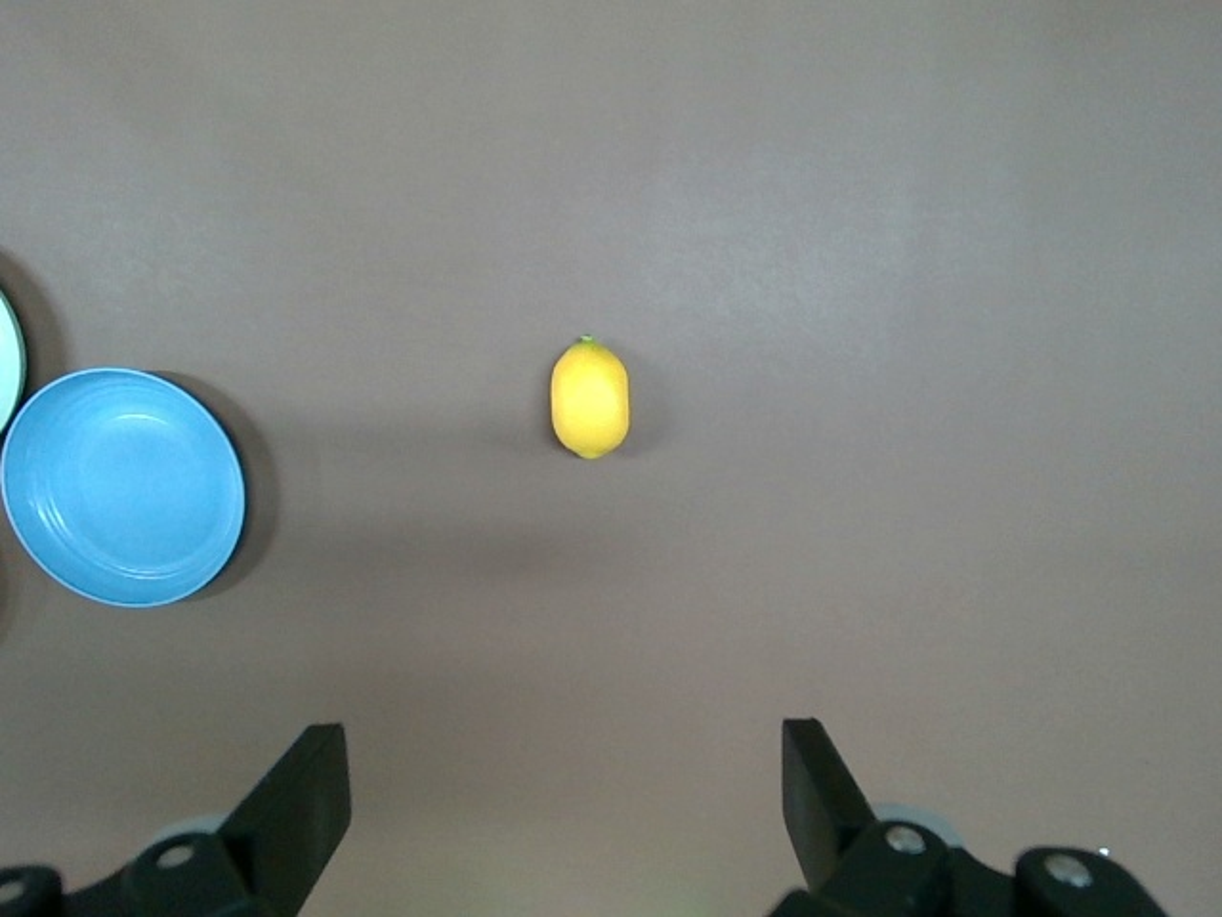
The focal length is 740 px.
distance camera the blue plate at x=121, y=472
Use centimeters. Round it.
61 cm
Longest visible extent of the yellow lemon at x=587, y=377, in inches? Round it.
4 in
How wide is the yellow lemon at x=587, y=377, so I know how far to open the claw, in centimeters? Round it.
6 cm
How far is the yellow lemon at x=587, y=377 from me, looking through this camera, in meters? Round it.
0.54 m
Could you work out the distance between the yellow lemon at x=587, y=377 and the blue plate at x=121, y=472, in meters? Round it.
0.40 m
